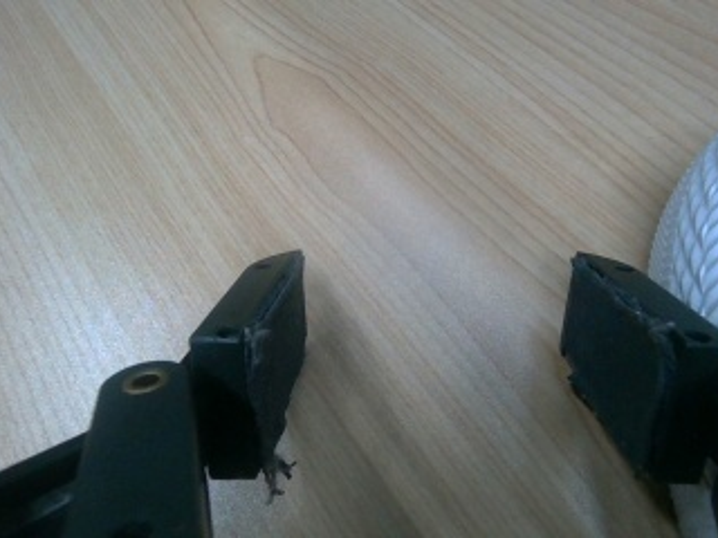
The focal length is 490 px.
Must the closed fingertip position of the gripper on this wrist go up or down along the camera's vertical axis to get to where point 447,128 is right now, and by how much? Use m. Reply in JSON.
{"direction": "up", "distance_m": 0.047}

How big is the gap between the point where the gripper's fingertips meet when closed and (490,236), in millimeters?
25

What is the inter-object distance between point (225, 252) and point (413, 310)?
4.9cm

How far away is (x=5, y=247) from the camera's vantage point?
0.128 m

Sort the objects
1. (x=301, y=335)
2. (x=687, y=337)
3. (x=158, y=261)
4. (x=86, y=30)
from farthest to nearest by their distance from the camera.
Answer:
(x=86, y=30) → (x=158, y=261) → (x=301, y=335) → (x=687, y=337)

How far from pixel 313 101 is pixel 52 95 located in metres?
0.081

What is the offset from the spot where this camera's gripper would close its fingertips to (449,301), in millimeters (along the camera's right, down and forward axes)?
(6, 1, 2)

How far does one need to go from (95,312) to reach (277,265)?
0.179ft

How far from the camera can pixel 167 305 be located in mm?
117

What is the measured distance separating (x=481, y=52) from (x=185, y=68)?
9.6 centimetres

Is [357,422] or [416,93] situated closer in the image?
[357,422]

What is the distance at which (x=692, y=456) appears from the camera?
6.2cm

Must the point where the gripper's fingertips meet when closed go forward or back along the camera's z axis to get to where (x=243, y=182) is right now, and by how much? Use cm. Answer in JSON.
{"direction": "forward", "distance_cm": 2.3}

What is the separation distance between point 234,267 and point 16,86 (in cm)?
10.2

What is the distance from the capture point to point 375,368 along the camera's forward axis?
10.7 centimetres

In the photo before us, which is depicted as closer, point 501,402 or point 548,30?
point 501,402

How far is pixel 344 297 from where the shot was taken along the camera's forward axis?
0.380 ft

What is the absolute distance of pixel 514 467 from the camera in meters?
0.095

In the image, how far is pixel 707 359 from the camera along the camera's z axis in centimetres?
5.8

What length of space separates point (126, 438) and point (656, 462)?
0.068 m

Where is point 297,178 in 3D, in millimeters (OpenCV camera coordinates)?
(-17, -25, 134)

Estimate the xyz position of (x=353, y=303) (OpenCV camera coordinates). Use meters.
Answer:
(-0.001, 0.008, 0.115)

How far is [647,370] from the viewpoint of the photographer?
6.3cm

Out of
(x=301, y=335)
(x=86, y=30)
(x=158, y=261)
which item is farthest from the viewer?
(x=86, y=30)

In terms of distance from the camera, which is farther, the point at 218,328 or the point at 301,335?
the point at 301,335

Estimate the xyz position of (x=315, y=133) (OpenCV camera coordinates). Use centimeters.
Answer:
(-1.2, -3.9, 14.2)

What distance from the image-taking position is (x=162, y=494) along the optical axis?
4.9 cm
